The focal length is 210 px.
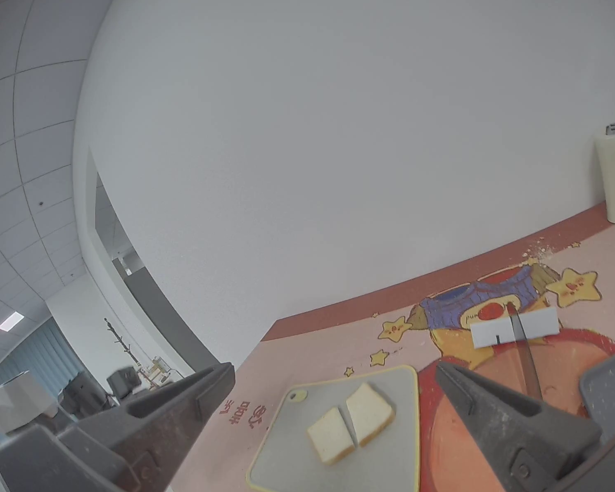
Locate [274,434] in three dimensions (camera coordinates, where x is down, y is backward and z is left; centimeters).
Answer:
(18.3, -16.4, 3.8)

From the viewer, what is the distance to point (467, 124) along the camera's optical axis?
26.5 centimetres

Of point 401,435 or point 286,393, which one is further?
point 286,393

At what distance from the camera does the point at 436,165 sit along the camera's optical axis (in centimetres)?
31.6

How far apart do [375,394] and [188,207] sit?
2.540 feet

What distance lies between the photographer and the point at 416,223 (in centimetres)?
36.9

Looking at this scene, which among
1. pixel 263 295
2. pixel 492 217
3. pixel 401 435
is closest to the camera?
pixel 401 435

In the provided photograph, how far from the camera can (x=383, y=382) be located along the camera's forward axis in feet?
0.558

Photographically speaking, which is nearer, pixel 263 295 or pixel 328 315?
pixel 328 315

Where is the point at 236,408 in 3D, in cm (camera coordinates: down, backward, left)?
(20.5, -22.4, 9.7)

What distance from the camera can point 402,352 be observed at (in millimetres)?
196

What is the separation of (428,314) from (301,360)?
0.181 metres

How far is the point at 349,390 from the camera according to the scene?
0.183 metres

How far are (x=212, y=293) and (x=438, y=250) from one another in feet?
2.705

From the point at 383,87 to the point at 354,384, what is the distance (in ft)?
1.468

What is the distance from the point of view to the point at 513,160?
0.242 meters

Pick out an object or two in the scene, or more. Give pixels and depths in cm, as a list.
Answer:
- knife (523, 351): 11.0 cm

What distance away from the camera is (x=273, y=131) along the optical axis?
0.448 meters
